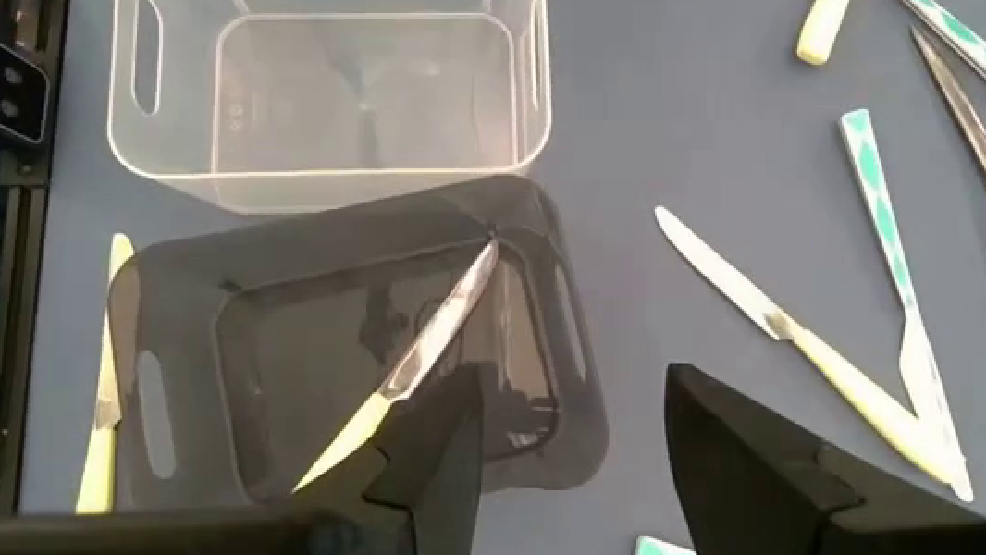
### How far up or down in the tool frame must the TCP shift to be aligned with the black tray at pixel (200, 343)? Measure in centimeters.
down: 8.0 centimeters

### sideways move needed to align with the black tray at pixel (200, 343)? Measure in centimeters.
left: 18.0 centimeters

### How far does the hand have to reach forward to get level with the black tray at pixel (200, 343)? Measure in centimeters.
20.3 centimeters

